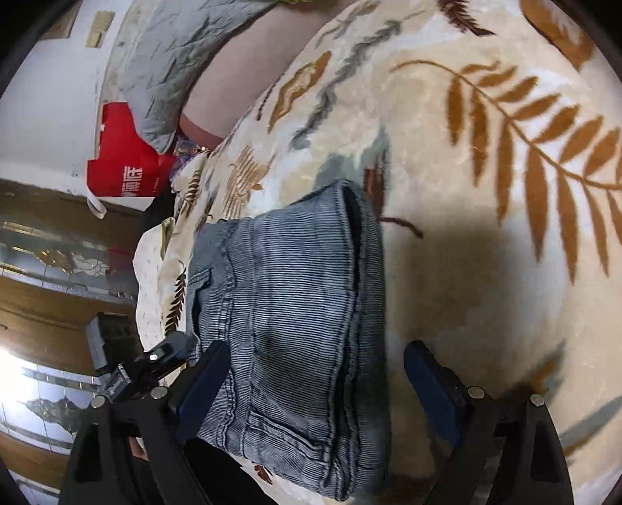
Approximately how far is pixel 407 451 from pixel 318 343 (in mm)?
77

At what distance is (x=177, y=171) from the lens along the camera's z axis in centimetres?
73.2

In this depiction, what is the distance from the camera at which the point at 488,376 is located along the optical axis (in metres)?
0.071

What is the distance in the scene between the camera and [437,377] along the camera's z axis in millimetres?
72

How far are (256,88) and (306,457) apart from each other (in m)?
0.656

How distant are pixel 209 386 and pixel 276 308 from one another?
62mm

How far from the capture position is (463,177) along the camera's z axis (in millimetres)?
96

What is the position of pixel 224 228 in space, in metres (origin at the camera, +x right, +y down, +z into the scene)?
(-0.077, -0.022, 0.208)

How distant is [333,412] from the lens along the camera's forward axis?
97 millimetres

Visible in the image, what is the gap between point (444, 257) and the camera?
10.0 centimetres

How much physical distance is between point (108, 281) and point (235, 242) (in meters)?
1.383

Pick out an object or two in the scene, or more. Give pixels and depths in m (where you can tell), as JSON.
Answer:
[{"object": "pants", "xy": [287, 312], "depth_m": 0.130}, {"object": "grey quilted cushion", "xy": [173, 65]}, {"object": "red bag", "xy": [122, 158], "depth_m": 0.571}]

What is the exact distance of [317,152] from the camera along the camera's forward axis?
0.197m

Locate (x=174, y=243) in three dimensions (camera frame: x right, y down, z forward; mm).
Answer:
(-347, -29, 546)

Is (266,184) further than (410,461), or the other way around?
(266,184)

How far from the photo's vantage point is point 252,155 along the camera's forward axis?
0.350 m

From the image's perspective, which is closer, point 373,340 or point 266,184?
point 373,340

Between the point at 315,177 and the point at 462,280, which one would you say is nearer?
the point at 462,280
